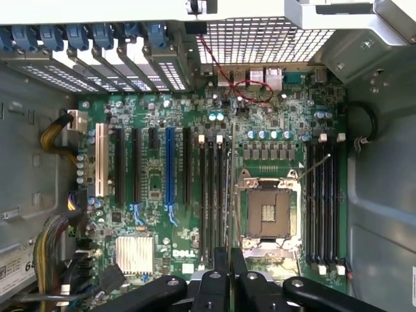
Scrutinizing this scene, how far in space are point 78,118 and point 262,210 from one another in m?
0.239

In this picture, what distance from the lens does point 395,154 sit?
0.215m

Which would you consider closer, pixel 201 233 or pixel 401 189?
pixel 401 189

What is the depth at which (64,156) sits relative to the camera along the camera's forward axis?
298 mm

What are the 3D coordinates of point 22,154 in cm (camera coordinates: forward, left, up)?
(23.7, 17.3, 0.4)

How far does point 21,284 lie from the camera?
0.783 ft

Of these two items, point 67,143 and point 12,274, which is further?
point 67,143

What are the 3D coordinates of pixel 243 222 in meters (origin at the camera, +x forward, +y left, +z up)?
(0.303, -0.043, -0.075)

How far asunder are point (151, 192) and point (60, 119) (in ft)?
0.415

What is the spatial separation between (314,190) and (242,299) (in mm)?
235

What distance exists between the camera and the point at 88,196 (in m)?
0.311

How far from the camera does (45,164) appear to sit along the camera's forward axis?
268 mm

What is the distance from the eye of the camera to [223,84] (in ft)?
0.949

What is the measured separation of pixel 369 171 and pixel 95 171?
297mm

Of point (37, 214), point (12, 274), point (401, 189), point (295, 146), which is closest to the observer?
point (401, 189)

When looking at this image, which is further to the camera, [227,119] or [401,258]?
[227,119]

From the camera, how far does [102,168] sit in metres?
0.297

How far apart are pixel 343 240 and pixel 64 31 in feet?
1.134

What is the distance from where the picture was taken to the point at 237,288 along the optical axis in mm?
102

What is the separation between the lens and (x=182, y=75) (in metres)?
0.246

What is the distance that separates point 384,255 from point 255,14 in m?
0.234

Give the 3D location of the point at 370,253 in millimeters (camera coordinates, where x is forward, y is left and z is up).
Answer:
(252, -163, -94)

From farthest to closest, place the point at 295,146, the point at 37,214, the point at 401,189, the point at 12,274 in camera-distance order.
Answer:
the point at 295,146, the point at 37,214, the point at 12,274, the point at 401,189
